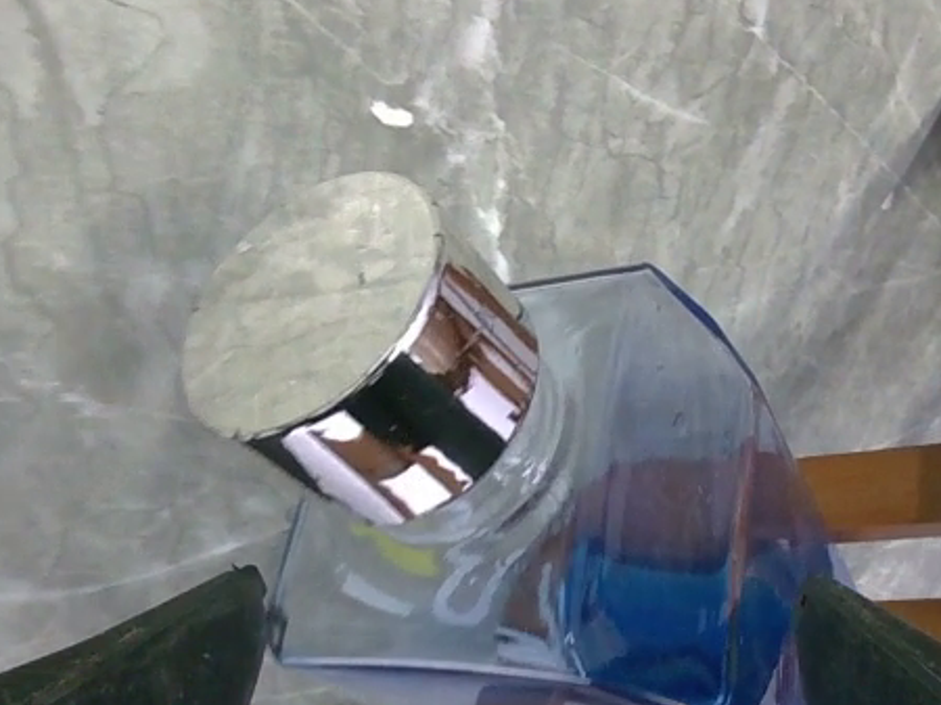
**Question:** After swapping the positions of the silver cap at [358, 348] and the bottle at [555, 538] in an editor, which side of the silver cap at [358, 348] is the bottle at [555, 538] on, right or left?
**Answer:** left

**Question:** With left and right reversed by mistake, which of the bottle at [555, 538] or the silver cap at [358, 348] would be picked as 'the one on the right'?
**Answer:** the silver cap

